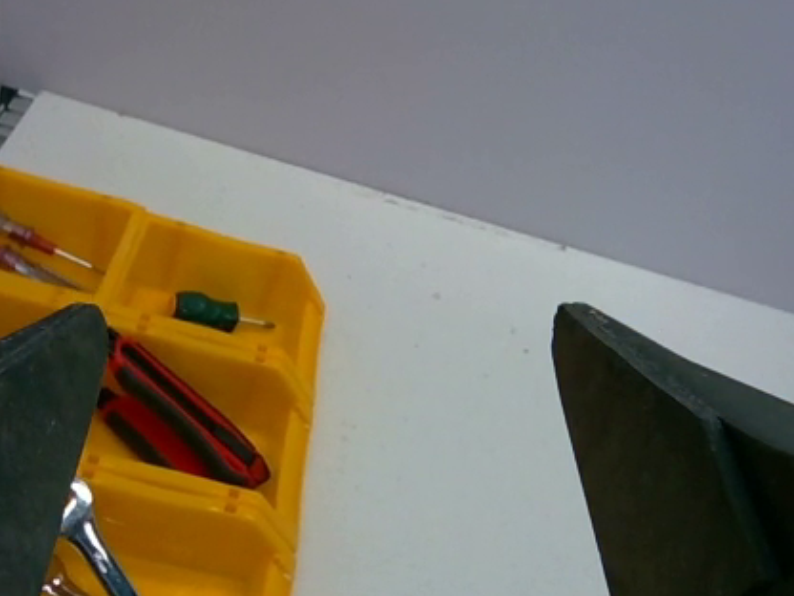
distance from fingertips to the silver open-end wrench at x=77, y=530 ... 35 cm
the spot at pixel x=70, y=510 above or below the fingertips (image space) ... below
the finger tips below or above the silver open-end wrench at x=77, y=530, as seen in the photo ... above
